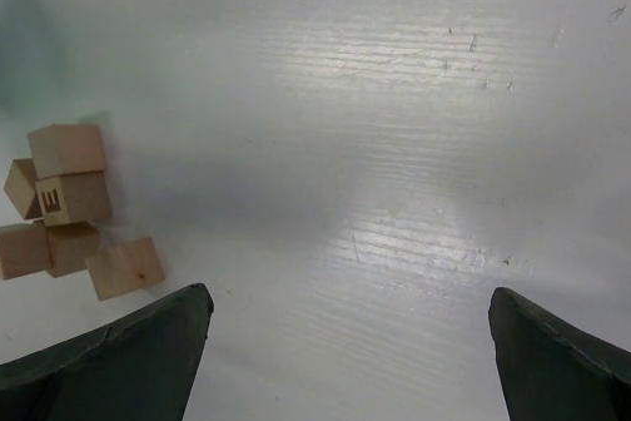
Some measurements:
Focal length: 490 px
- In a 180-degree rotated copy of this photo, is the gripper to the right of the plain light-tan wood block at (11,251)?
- No.
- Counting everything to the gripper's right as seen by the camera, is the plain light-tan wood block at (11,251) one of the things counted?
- No.
